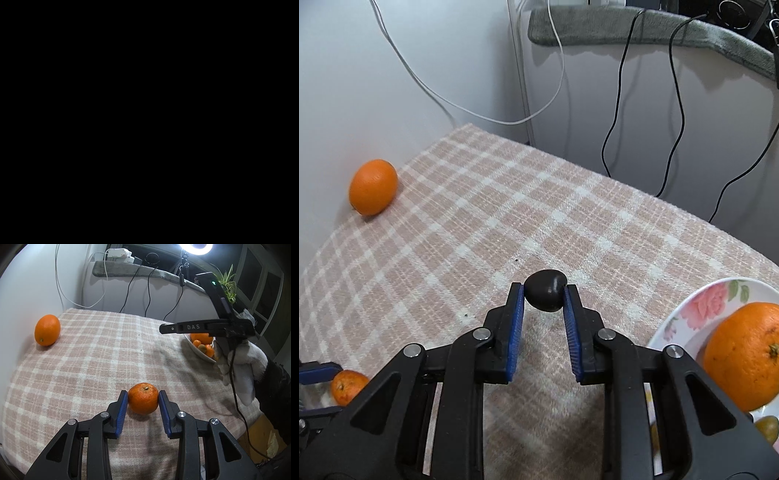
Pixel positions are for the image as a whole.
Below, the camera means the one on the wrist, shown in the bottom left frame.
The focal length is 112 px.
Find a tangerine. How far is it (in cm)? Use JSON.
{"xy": [143, 398], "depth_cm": 11.3}
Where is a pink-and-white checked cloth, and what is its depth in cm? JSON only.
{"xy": [102, 352], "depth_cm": 19.9}
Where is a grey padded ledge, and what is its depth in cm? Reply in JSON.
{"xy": [127, 271], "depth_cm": 35.6}
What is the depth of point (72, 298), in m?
0.332
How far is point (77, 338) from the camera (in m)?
0.211
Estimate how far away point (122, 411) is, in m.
0.088
